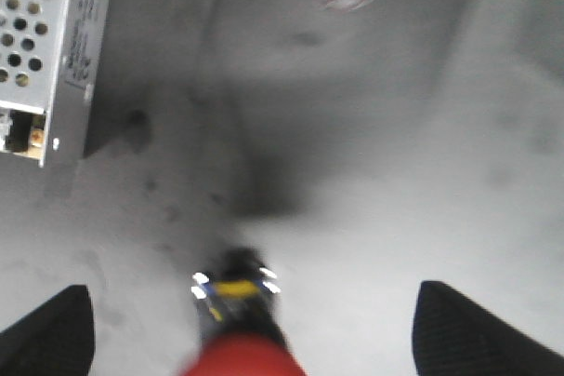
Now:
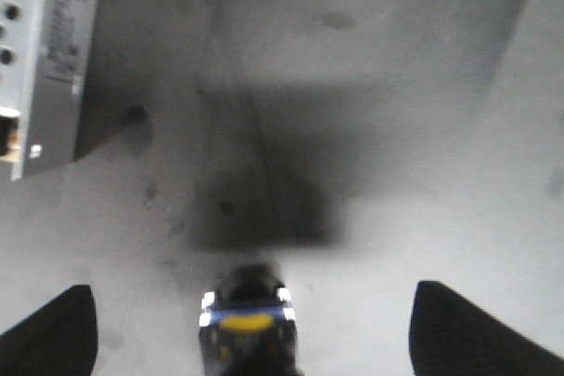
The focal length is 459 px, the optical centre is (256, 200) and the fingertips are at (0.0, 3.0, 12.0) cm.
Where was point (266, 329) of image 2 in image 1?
[253, 298]
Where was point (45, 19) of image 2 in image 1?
[67, 34]
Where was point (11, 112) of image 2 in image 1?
[37, 109]
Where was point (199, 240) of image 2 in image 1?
[192, 227]
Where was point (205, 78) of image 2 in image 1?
[197, 87]
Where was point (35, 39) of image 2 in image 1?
[59, 50]
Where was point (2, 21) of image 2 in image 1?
[32, 36]
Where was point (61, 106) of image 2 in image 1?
[76, 108]
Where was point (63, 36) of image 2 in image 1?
[79, 50]
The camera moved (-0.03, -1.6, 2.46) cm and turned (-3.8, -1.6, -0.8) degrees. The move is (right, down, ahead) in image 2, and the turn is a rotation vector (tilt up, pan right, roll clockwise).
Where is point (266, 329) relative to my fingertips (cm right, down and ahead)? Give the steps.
Same point in image 1: (253, 298)
Lens distortion: small
With the camera's turn undone = (253, 298) rotated by (3.8, 1.6, 0.8) degrees = (265, 267)
Shift in y = 267 - 329 = -62 px
Pixels from centre = 267 - 200 = 67 px
Depth = (focal length * move down - pixels from centre * move ahead) / shift = (459 * (-1.6) - 67 * 2.46) / (-62) = (-734.4 - 164.82) / (-62) = -899.22 / (-62) = 14.5 cm
Right of the camera = (x - centre x) * depth / focal length = (266 - 256) * 14.5 / 459 = 0.3 cm
Down from the camera = (y - centre y) * depth / focal length = (329 - 200) * 14.5 / 459 = 4.1 cm
From the fingertips = (right, down, depth) - fingertips = (0.3, 4.1, 14.5) - (0.0, 3.0, 12.0) = (0.3, 1.1, 2.5) cm
Between the fingers? no
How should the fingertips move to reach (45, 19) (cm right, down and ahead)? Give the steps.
Same point in image 1: (67, 34)
Lens distortion: small
With the camera's turn undone = (67, 34) rotated by (3.8, 1.6, 0.8) degrees = (80, -2)
Shift in x = 80 - 45 = 35 px
Pixels from centre = 80 - 256 = -176 px
Depth = (focal length * move right - pixels from centre * move ahead) / shift = (459 * (-0.03) - (-176) * 2.46) / 35 = (-13.77 - (-432.96)) / 35 = 419.19 / 35 = 12.0 cm
Right of the camera = (x - centre x) * depth / focal length = (45 - 256) * 12.0 / 459 = -5.5 cm
Down from the camera = (y - centre y) * depth / focal length = (19 - 200) * 12.0 / 459 = -4.7 cm
From the fingertips = (right, down, depth) - fingertips = (-5.5, -4.7, 12.0) - (0.0, 3.0, 12.0) = (-5.5, -7.7, 0.0) cm
Between the fingers? no
